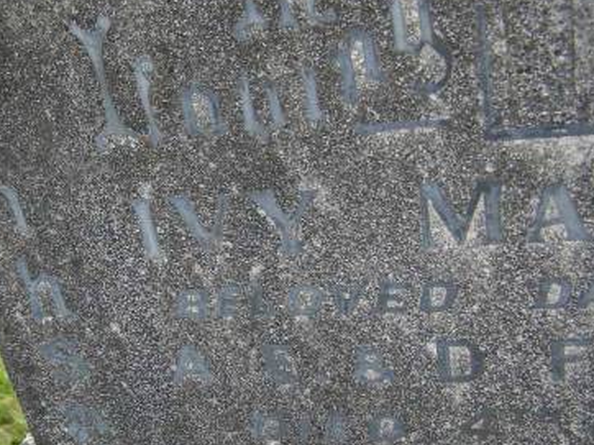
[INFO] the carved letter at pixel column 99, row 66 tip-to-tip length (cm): 6.8
